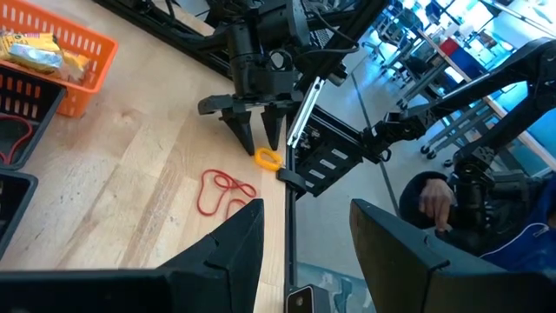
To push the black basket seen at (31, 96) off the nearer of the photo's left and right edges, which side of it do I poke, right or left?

Right

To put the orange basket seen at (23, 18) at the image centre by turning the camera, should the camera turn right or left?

Left

